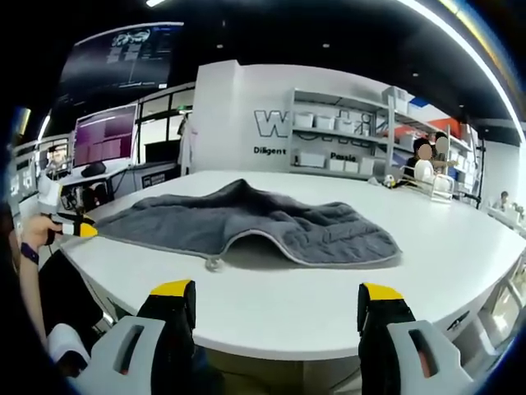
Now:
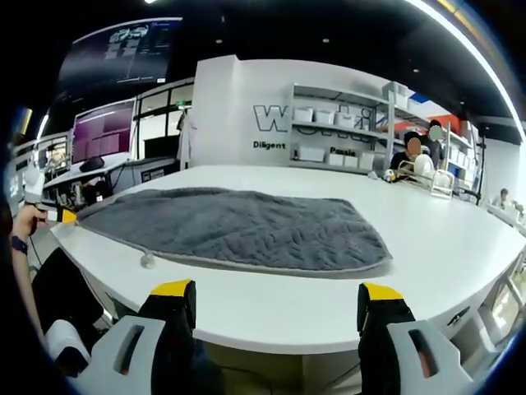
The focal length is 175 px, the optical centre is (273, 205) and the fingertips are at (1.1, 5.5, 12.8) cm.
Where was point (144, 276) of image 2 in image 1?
[148, 280]
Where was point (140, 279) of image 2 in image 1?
[145, 282]
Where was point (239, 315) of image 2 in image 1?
[240, 322]
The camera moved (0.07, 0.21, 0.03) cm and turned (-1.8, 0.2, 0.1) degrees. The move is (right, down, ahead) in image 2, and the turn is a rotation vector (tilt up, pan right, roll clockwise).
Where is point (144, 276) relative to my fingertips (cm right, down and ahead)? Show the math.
Match in image 1: (148, 280)
Lens distortion: too large to triangulate
Depth ≈ 16.1 cm
Right of the camera ≈ -16.2 cm
Down from the camera ≈ 9.0 cm
Offset = (right, down, depth) - fingertips = (-16.2, 9.0, 16.1) - (1.1, 5.5, 12.8) = (-17.3, 3.5, 3.3) cm
Between the fingers? no
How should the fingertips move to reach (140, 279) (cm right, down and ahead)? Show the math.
Match in image 1: (145, 282)
Lens distortion: too large to triangulate
Depth ≈ 15.6 cm
Right of the camera ≈ -16.5 cm
Down from the camera ≈ 9.2 cm
Offset = (right, down, depth) - fingertips = (-16.5, 9.2, 15.6) - (1.1, 5.5, 12.8) = (-17.6, 3.7, 2.8) cm
Between the fingers? no
